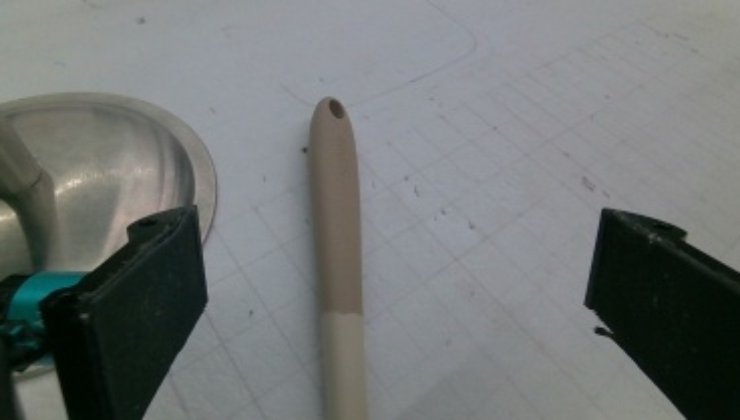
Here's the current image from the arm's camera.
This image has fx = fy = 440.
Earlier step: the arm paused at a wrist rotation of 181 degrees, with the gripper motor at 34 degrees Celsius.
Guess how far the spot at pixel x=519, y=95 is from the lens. 0.273 m
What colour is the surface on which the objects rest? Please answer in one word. White
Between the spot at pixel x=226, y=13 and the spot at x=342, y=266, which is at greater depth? the spot at pixel x=226, y=13
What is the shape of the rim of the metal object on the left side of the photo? Round and curved
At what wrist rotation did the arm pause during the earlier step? 181 degrees
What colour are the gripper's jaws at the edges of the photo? The gripper's jaws are black.
